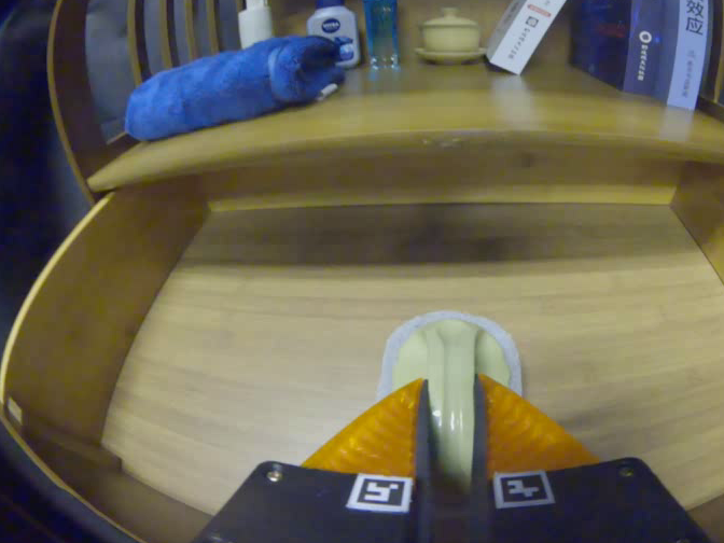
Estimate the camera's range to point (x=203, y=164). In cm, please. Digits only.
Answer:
19.4
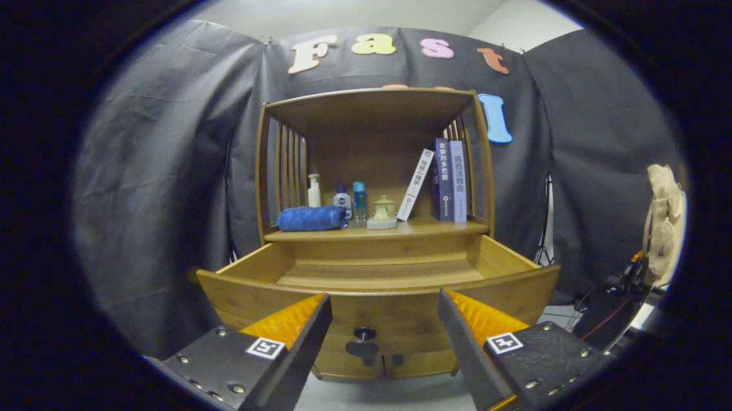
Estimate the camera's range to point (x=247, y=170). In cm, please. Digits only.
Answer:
79.5
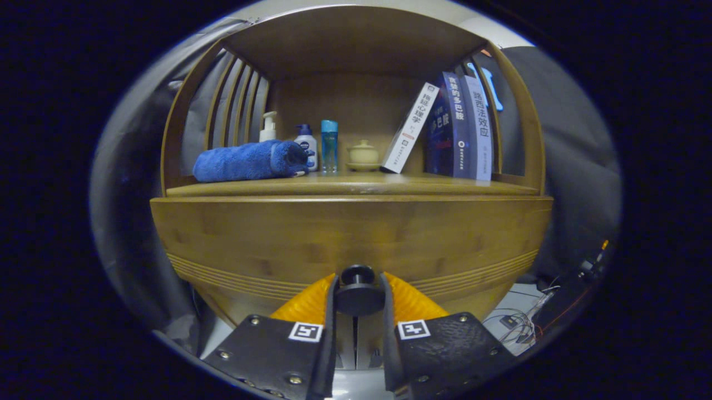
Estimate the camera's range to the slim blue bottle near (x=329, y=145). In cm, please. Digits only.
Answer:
39.5
